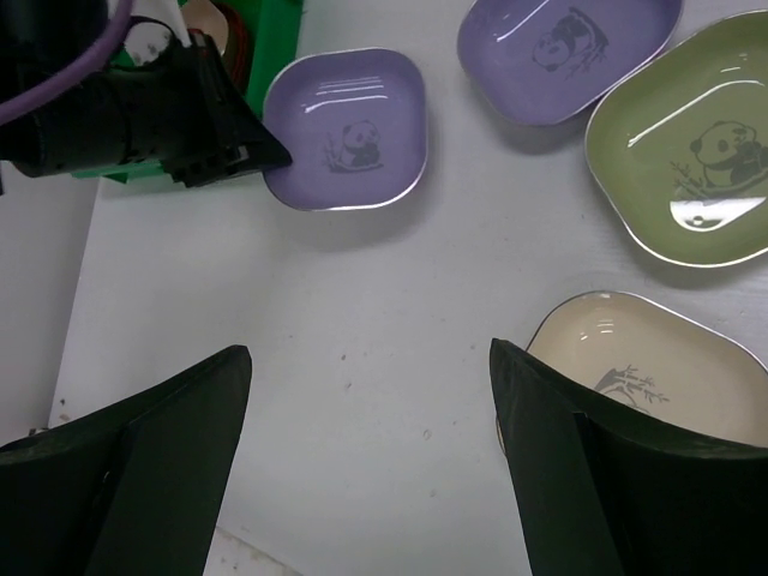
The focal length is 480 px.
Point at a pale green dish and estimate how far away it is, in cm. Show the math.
Position in the image: (690, 149)
Endpoints: (676, 47), (676, 263)
Apparent span = 263 - 47 = 216 px
Actual span ≈ 14.2 cm
Depth = focal length × actual span / apparent span = 480 × 14.2 / 216 = 31.6 cm
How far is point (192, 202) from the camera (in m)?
0.604
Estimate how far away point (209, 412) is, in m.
0.114
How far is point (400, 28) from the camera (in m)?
0.470
